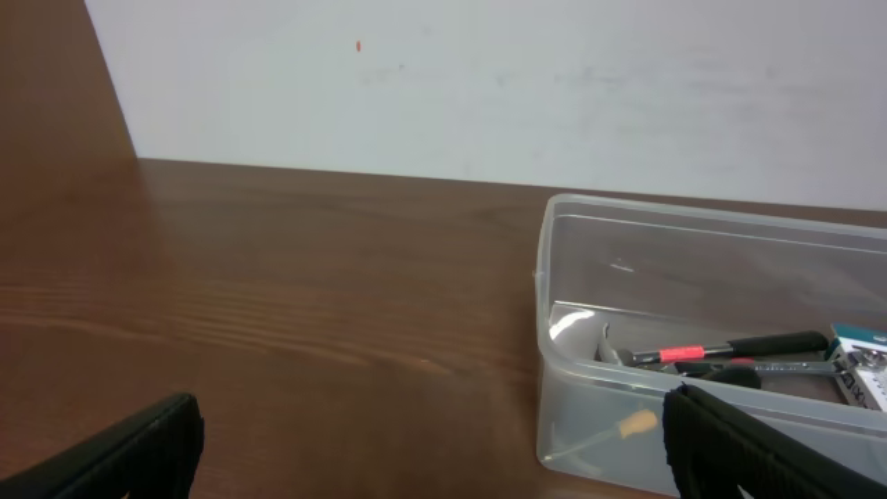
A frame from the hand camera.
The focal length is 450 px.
- fingertip-to-container at (582, 333) distance (cm): 29
